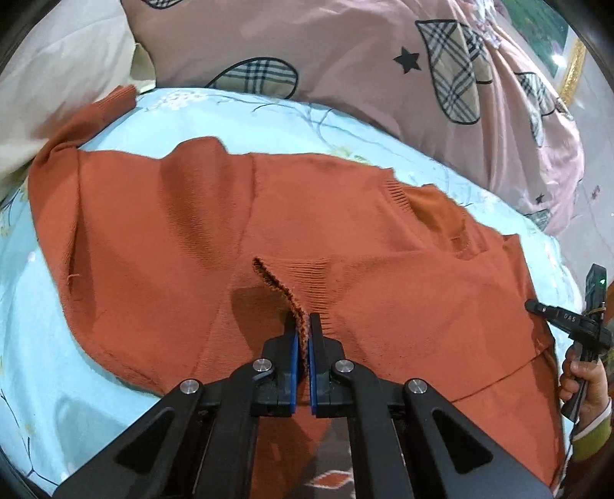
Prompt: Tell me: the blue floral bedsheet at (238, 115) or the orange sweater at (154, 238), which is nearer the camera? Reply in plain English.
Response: The orange sweater is nearer the lens.

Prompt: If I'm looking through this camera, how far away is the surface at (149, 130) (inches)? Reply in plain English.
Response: That's 7.9 inches.

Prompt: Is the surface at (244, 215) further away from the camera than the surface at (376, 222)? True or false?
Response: false

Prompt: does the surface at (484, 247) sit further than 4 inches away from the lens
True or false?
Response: true

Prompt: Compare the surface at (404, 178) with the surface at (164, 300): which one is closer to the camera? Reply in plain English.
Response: I'd say the surface at (164, 300).

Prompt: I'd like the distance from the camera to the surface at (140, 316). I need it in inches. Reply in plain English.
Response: The depth is 4.5 inches.

